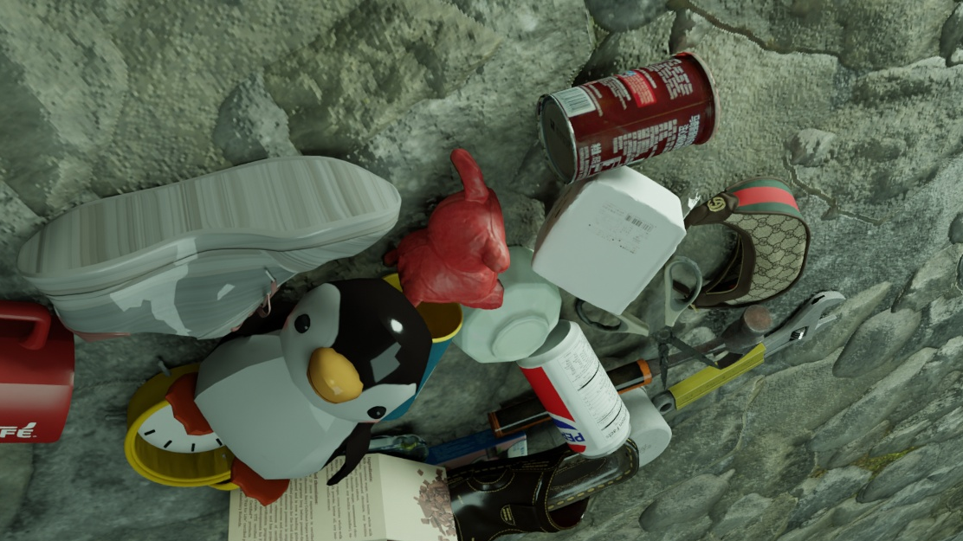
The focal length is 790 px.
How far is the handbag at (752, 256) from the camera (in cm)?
80.3
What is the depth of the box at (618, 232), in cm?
69.8
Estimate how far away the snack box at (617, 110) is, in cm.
60.2
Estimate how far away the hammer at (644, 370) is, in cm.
88.3
